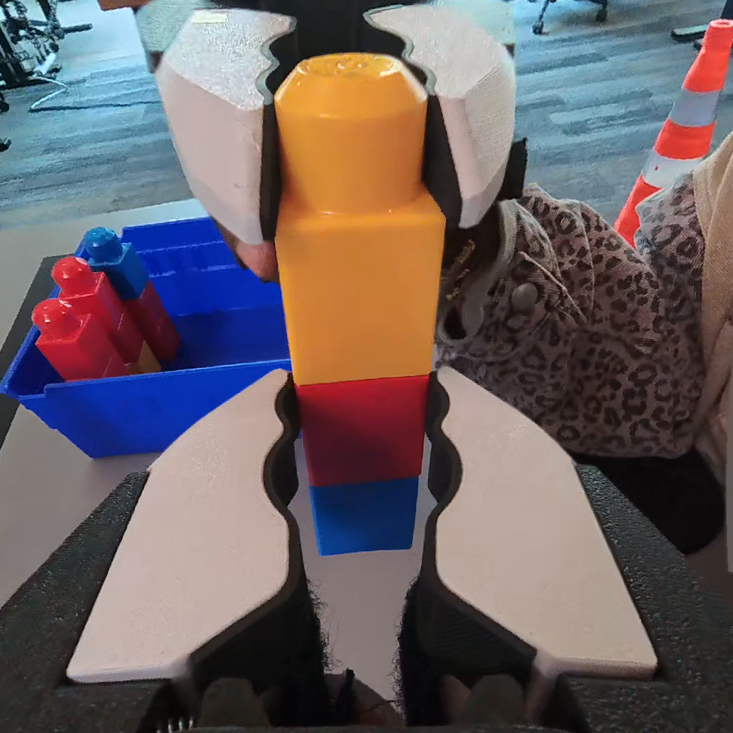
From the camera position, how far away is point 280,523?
0.263ft

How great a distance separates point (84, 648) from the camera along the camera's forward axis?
6.2 centimetres

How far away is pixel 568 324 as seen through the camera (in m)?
0.30

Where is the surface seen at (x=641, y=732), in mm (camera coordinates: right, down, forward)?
(30, 40, 53)

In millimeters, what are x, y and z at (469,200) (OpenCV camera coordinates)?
(18, -27, 91)

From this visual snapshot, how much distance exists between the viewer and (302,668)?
0.30 meters

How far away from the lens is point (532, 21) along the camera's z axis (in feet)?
11.01

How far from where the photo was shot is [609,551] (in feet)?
0.25

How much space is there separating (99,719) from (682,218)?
1.196ft

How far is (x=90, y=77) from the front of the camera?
143.21 inches

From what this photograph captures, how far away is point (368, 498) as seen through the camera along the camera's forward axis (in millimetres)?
142

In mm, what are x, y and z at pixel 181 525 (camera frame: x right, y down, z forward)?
(-29, 26, 80)

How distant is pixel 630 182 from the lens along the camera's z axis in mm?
2026

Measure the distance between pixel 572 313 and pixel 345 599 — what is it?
229 millimetres
